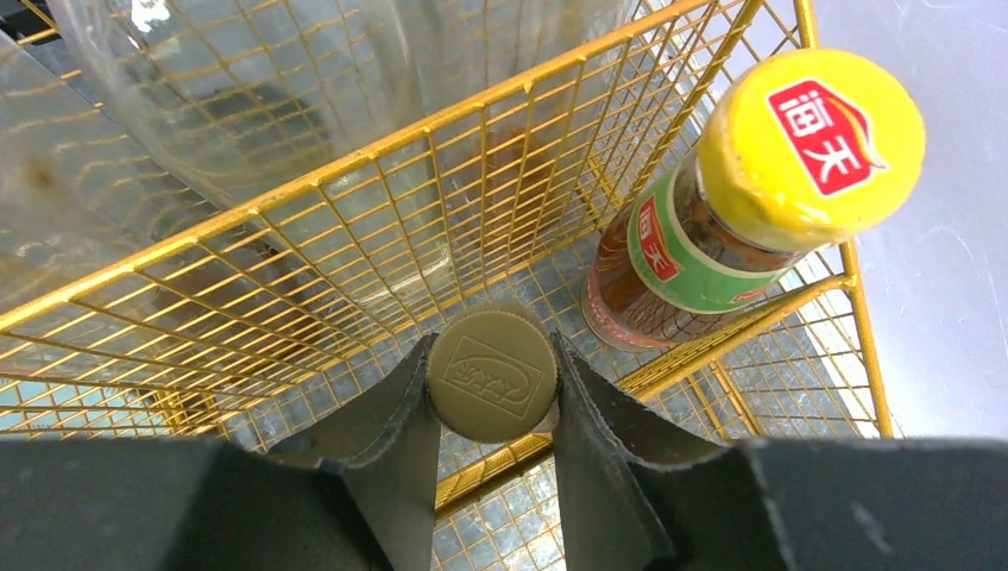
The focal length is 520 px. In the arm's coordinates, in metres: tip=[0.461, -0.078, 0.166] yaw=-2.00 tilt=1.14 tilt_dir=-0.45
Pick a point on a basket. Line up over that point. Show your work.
Basket: pixel (779, 377)
Going straight down, the gripper lands at: (496, 345)
Offset right in the picture ≈ 0.171 m
Offset up in the picture ≈ 0.004 m
Picture right, in the arm's axes = (cos(yaw), sin(yaw)) = (cos(-2.00), sin(-2.00)) = (-0.416, -0.909)
Picture up, in the arm's axes = (-sin(yaw), cos(yaw)) = (0.909, -0.416)
Move = offset right · picture right + offset up · picture up = 0.171 · (-0.416, -0.909) + 0.004 · (0.909, -0.416) = (-0.068, -0.157) m
Goal = tip + move = (0.461, -0.078) + (-0.068, -0.157) = (0.393, -0.235) m
Length of the move = √((-0.068)² + (-0.157)²) = 0.171 m
Already lined up (within 0.02 m)? 0.171 ≥ 0.02, so no
